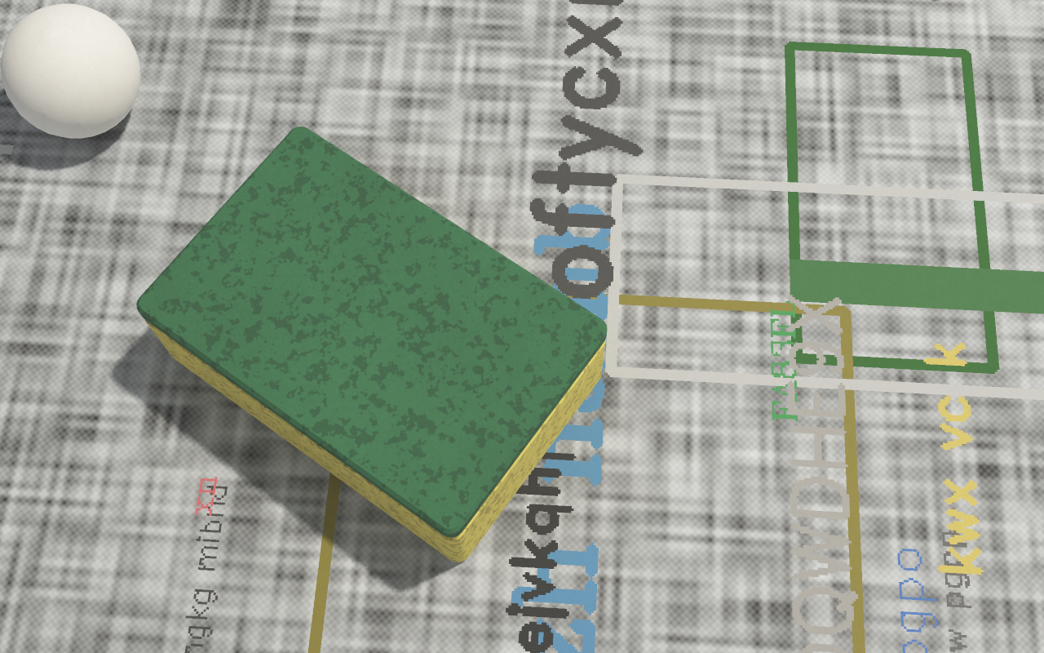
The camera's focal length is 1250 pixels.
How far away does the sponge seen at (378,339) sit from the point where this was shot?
Around 32.6 cm.
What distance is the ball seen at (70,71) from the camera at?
Around 36.0 cm.
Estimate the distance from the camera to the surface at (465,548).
Around 32.9 cm.
